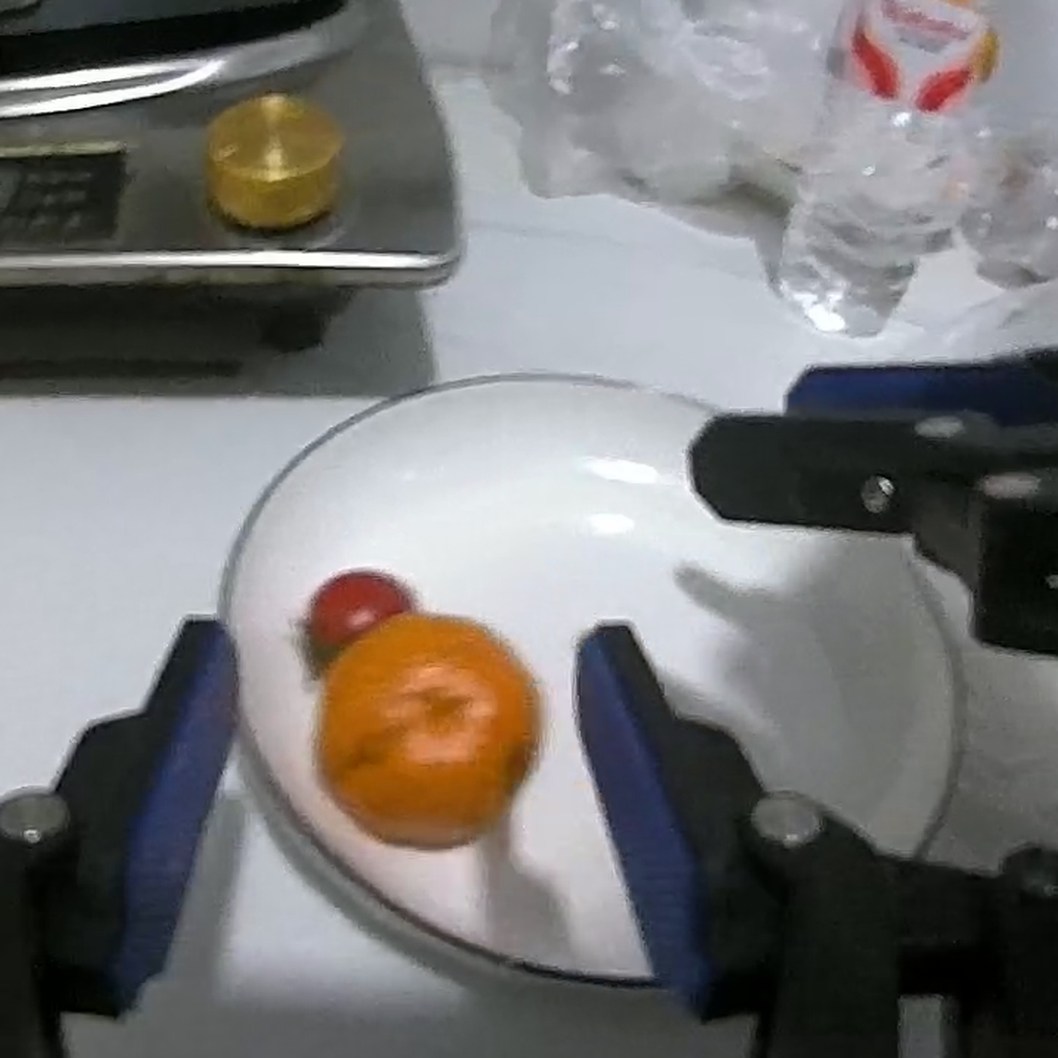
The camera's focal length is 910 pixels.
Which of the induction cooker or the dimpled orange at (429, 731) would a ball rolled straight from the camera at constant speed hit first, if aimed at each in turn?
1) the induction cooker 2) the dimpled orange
2
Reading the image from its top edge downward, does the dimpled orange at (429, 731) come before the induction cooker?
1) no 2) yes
1
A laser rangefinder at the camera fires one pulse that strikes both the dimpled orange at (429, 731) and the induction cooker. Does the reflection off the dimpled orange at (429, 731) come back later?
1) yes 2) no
2
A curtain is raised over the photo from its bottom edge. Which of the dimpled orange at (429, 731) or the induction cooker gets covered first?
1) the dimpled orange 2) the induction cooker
1
